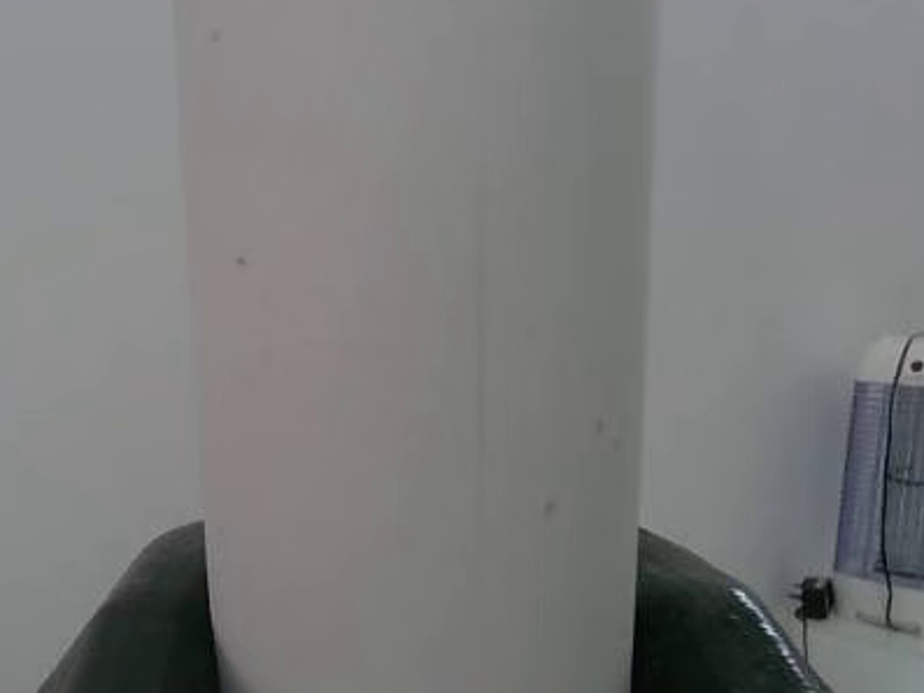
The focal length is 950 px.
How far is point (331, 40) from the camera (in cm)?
5.9
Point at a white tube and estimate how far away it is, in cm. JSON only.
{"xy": [417, 103], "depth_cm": 5.8}
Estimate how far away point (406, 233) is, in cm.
5.9
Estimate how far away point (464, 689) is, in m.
0.06
